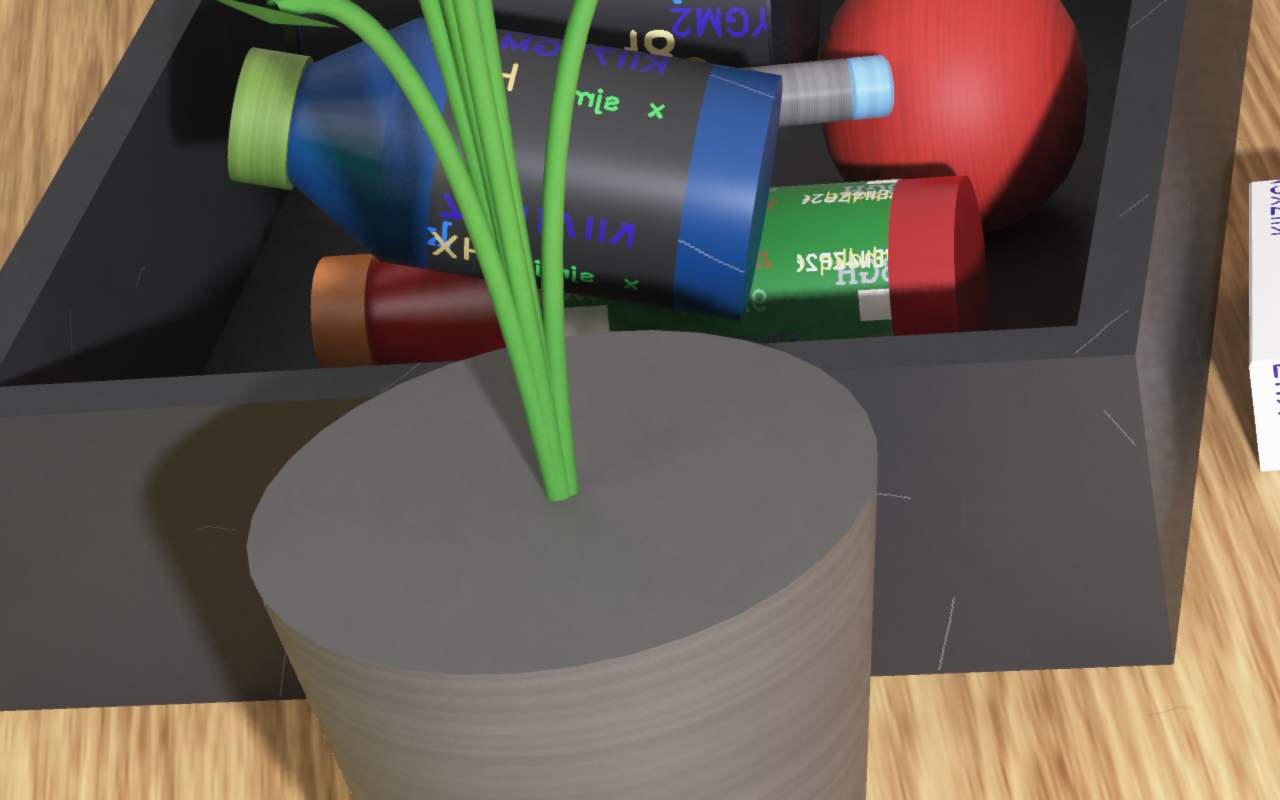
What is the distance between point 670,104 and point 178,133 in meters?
0.171

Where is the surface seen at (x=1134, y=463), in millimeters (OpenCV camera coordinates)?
(100, 13, 928)

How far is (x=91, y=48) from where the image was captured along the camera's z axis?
1.306 metres

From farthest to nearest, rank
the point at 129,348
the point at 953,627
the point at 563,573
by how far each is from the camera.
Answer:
the point at 129,348
the point at 953,627
the point at 563,573

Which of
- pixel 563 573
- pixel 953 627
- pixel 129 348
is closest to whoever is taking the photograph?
pixel 563 573

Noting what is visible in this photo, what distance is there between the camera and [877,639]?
3.154 ft

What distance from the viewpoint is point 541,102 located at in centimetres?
99.0

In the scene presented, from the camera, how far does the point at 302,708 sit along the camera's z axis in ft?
3.253

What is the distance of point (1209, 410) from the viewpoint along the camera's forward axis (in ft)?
3.402

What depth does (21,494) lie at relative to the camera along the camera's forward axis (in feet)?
3.210

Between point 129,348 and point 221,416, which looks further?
point 129,348

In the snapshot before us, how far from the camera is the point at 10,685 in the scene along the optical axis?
1.006 metres

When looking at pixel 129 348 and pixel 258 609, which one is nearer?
pixel 258 609

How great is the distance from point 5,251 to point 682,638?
0.452 m

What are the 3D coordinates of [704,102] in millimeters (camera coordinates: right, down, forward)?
(14, -64, 992)

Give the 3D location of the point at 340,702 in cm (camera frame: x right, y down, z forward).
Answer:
(-5.4, 5.4, 82.2)

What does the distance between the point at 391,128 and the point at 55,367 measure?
9.8 cm

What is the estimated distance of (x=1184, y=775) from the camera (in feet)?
3.011

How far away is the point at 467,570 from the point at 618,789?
0.049 meters

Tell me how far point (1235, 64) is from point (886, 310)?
0.556 ft

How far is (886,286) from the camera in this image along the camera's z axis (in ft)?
3.375

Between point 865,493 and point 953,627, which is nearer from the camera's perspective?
point 865,493

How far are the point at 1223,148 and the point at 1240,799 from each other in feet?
0.818
